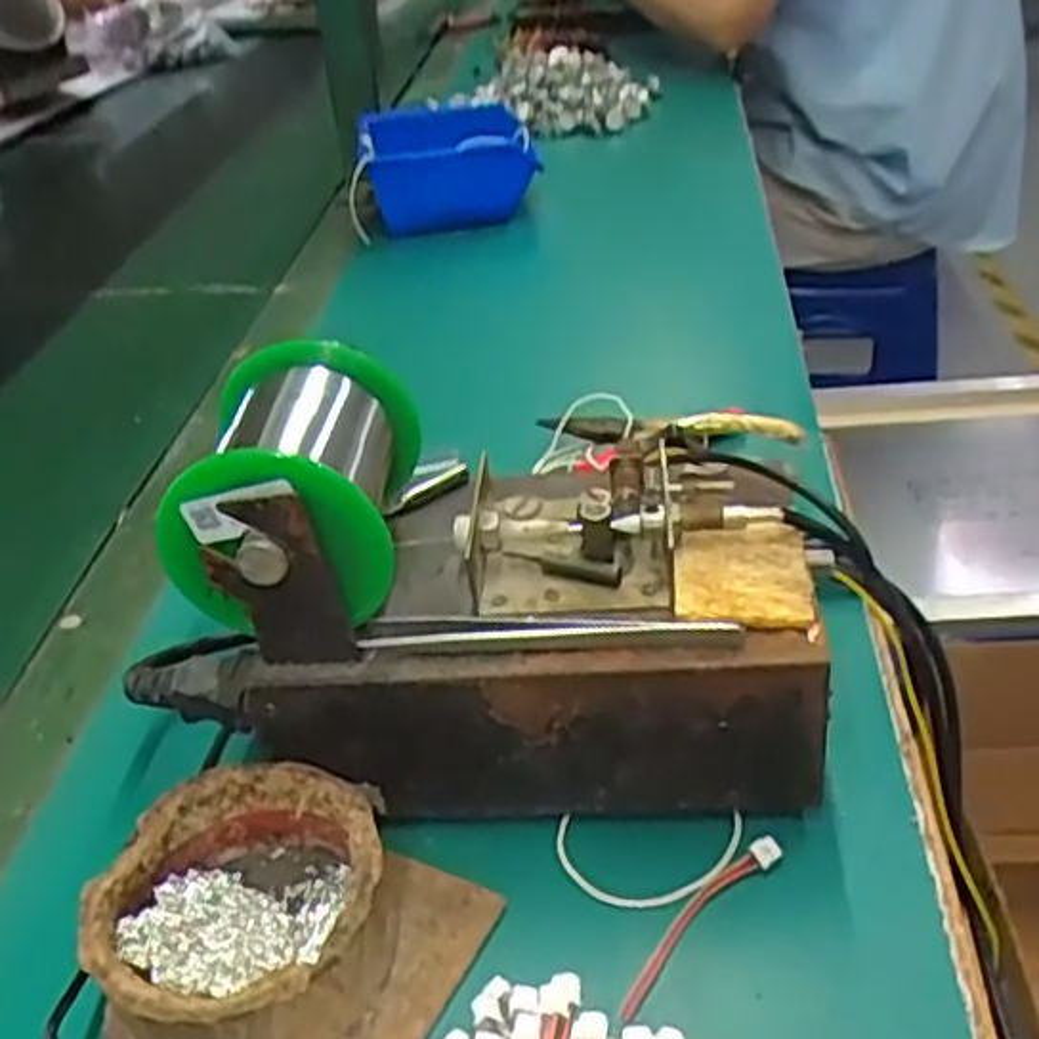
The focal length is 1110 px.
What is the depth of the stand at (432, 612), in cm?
37.8
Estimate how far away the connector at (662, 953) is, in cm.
33.2
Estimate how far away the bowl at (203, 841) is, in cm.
32.7
